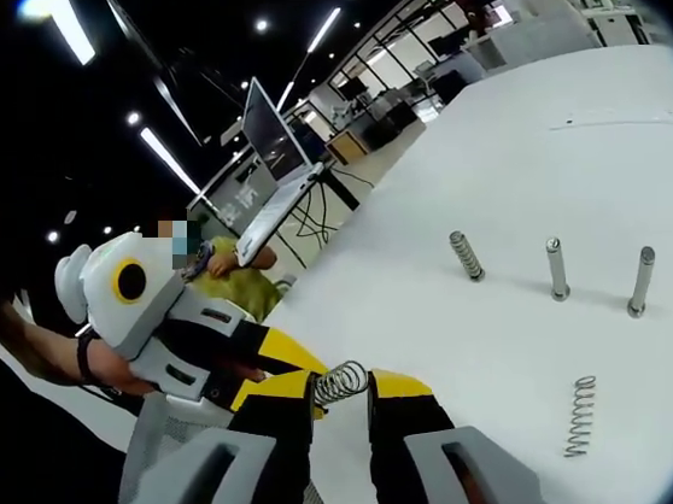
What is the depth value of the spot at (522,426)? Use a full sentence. The spot at (522,426) lies at roughly 4.1 in from the camera.
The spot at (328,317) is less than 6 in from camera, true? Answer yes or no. No.
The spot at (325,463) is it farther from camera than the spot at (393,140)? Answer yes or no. No.
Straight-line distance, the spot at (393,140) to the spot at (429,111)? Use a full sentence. The 3D distance between the spot at (393,140) and the spot at (429,111) comes to 38.7 in.
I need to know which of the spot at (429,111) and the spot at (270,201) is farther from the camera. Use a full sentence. Depth comparison of the spot at (429,111) and the spot at (270,201): the farther is the spot at (429,111).
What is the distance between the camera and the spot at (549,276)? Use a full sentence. The spot at (549,276) has a depth from the camera of 6.4 in.
